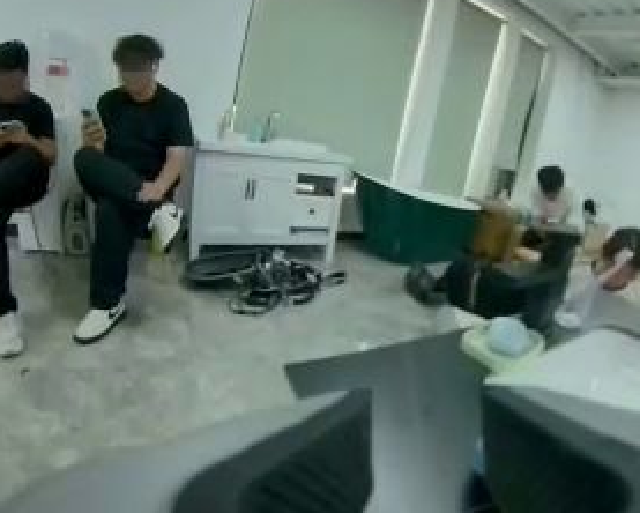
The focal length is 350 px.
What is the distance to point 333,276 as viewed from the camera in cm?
225.0

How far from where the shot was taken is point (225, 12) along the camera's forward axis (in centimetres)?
209.6

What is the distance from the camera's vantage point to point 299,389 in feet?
1.185

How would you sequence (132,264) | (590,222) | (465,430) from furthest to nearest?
1. (590,222)
2. (132,264)
3. (465,430)

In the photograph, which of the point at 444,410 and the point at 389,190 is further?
the point at 389,190

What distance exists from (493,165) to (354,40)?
203.4 centimetres

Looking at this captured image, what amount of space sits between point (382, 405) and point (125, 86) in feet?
6.292

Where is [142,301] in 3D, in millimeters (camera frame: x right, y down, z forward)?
(-898, 233, 1770)

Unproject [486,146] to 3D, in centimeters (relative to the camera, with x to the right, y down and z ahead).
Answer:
(169.9, -114.6, 322.2)

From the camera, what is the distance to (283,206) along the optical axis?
88.47 inches

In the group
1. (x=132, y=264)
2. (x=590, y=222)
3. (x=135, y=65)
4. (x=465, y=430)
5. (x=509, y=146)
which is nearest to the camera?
(x=465, y=430)

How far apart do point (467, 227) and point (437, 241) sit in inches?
13.26

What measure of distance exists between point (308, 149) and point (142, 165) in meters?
1.191

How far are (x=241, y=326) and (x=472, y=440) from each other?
151.0 centimetres

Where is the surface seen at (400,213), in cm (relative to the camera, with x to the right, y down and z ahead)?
(57.0, -30.4, 243.5)

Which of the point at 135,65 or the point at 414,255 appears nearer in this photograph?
the point at 135,65

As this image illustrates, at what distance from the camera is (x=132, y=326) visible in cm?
157.8

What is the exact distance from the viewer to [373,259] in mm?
2705

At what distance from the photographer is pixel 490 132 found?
3.159 metres

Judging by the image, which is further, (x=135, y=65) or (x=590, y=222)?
(x=590, y=222)

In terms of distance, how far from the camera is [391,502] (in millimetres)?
244

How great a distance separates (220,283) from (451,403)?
6.032 feet

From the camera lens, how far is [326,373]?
385mm
